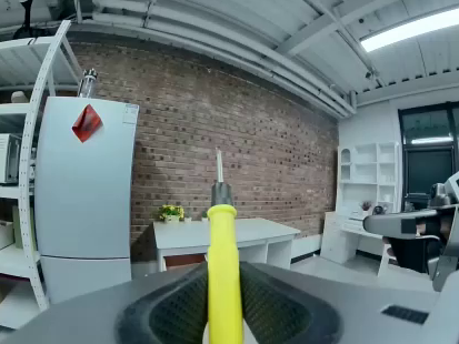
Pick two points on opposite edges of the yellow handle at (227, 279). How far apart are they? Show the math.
True span ~ 2.0 cm
Endpoints: (207, 280), (239, 279)
Span in pixels = sqrt((239 - 207)**2 + (280 - 279)**2) = 32 px
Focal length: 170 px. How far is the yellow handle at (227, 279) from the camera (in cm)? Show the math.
Depth = focal length * true span / span in pixels = 170 * 2.0 / 32 = 10.6 cm
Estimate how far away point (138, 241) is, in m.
1.348
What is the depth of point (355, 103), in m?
2.283
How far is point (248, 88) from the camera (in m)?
1.825
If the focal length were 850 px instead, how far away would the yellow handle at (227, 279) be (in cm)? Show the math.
Depth = focal length * true span / span in pixels = 850 * 2.0 / 32 = 53.1 cm
